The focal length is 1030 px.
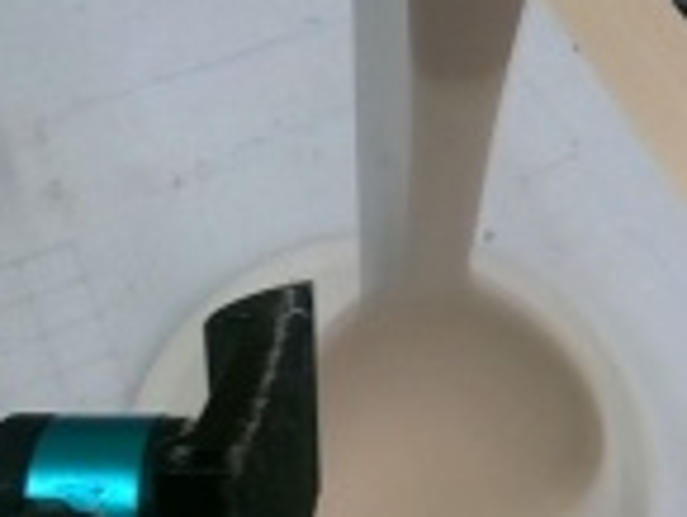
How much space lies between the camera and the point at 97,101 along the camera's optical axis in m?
0.506

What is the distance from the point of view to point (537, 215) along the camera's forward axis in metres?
0.470

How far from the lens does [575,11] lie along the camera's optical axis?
0.544 m

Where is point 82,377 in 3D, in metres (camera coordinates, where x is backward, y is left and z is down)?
(-0.431, 0.107, 0.050)

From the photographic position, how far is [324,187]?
47.8cm

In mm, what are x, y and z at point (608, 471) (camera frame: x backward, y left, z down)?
(-397, -105, 84)

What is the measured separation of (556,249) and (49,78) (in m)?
0.256

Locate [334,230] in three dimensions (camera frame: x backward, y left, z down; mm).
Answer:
(-467, 4, -12)

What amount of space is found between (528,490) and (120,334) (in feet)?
0.597

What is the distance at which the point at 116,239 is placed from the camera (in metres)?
0.465

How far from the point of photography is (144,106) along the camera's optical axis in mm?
504

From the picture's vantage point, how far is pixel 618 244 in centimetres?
46.1

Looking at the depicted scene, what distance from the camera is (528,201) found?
0.473 m

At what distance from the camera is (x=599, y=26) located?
54.0 centimetres

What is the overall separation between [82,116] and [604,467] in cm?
29.0

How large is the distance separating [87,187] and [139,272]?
5.3cm
